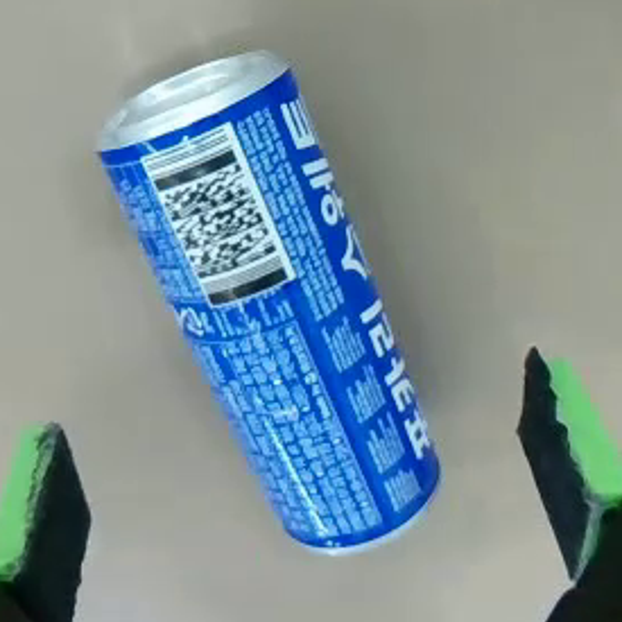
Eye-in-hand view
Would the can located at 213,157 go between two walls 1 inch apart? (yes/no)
no
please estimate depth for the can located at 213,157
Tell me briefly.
The z-distance from the camera to the can located at 213,157 is 7.4 inches.
